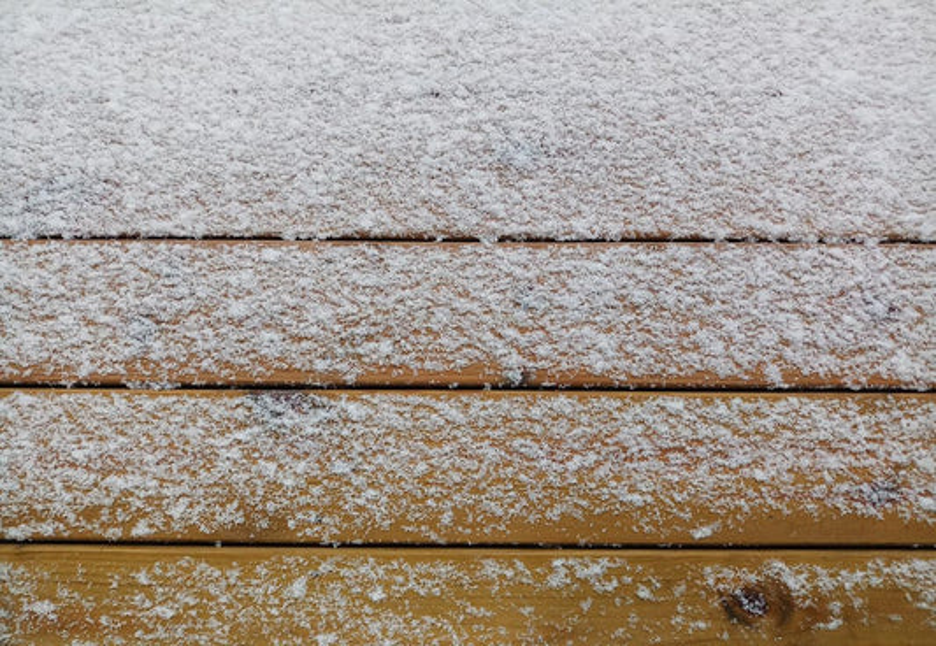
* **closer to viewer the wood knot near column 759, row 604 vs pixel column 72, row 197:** The wood knot near column 759, row 604
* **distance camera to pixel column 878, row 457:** 29.1 in
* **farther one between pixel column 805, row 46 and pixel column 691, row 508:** Pixel column 805, row 46
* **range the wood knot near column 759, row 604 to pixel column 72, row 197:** 29.5 in
